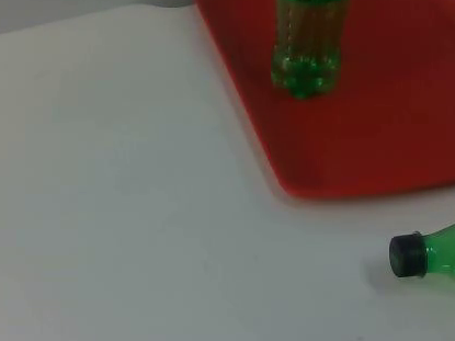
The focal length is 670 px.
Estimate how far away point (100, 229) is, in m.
0.536
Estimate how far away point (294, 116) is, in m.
0.604
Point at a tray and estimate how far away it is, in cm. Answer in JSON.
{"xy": [402, 148], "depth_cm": 57.0}
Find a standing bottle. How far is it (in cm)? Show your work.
Location: (307, 49)
Edge pixels: (275, 38), (340, 42)
Apparent size = sqrt((340 - 275)^2 + (42 - 38)^2) = 65 px
Real size: about 5.6 cm
Depth = focal length * real size / apparent size = 670 * 5.6 / 65 = 57.7 cm
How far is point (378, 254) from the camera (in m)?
0.503
